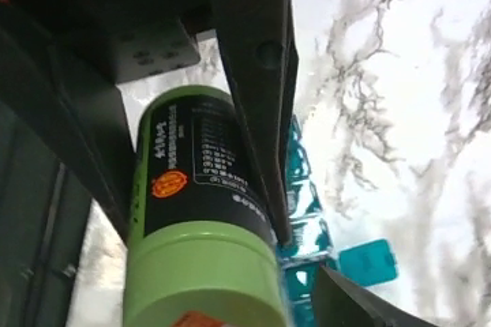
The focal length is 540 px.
Input: Where is the green pill bottle near x=202, y=301 left-right relative to the gripper fingers, and how far, in mm? Tell me briefly.
Output: Roughly 12mm right for the green pill bottle near x=202, y=301.
